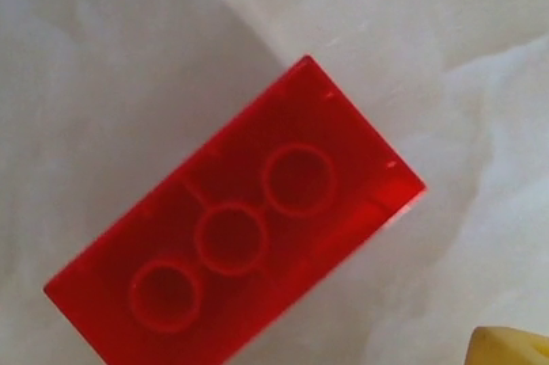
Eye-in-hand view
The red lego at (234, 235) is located 21 mm from the end effector's fingertips.
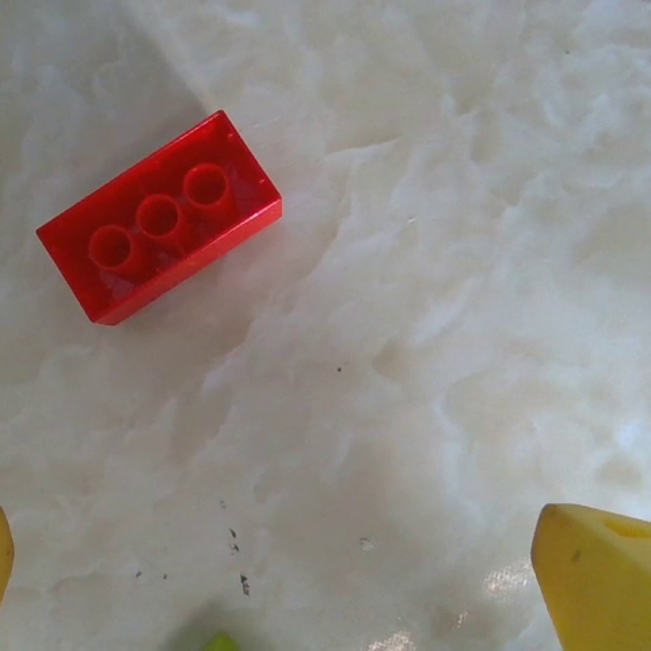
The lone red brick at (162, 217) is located 98 mm from the end effector's fingertips.
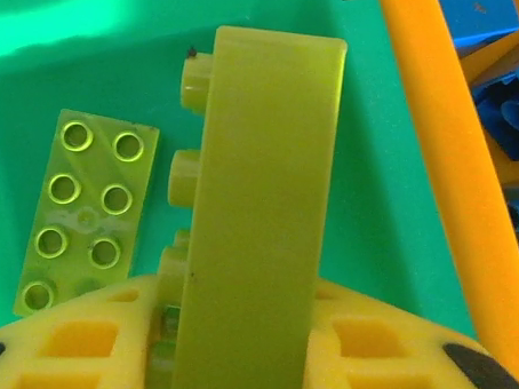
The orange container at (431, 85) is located 59 mm from the end effector's fingertips.
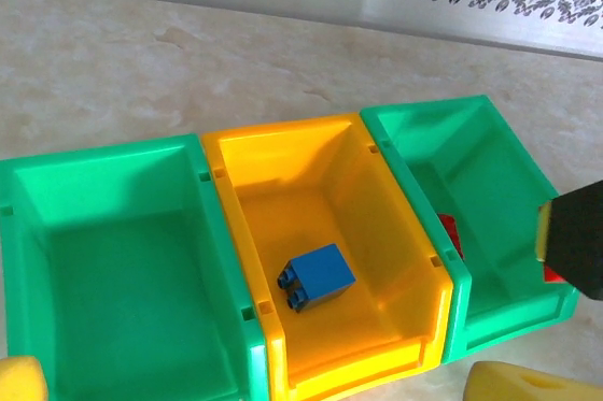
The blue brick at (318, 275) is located 200 mm from the end effector's fingertips.
